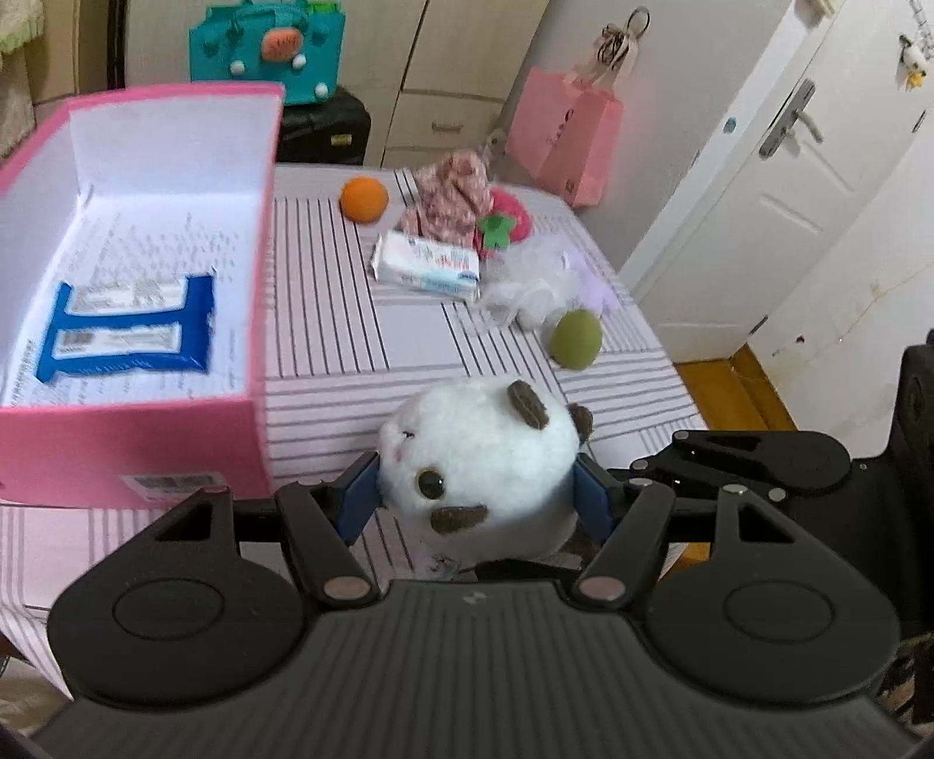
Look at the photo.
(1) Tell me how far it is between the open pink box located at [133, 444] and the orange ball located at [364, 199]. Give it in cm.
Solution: About 28.3 centimetres, straight-line.
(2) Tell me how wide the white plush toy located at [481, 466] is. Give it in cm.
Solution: Best guess: 6.4 centimetres.
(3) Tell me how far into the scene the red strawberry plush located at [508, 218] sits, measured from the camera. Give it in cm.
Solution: That's 35.8 centimetres.
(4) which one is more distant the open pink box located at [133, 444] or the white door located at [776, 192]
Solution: That would be the white door.
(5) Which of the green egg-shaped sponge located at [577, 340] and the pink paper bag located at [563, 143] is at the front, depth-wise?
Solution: The green egg-shaped sponge is closer to the camera.
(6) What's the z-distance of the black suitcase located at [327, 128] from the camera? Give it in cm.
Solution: Estimated at 77.0 centimetres.
